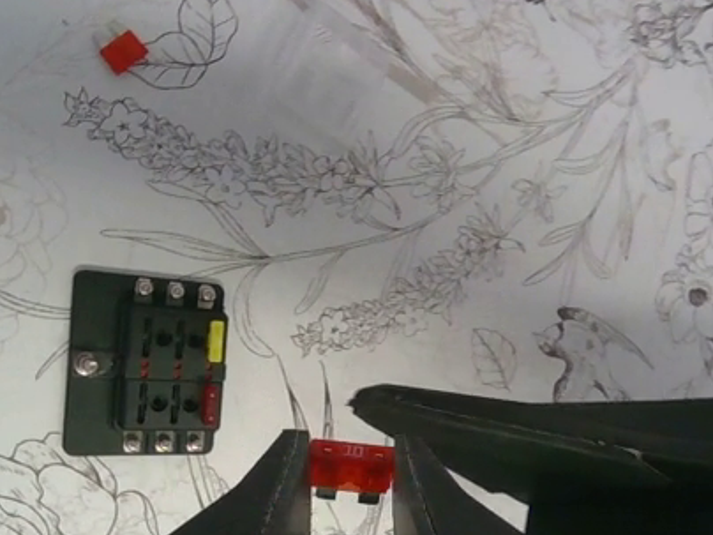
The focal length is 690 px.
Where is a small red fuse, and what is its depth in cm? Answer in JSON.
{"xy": [350, 468], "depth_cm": 15.1}
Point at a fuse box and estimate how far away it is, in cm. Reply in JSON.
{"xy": [149, 362], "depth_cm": 31.4}
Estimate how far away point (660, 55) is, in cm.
49.5
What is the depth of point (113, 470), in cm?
33.0
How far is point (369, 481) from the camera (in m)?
0.152
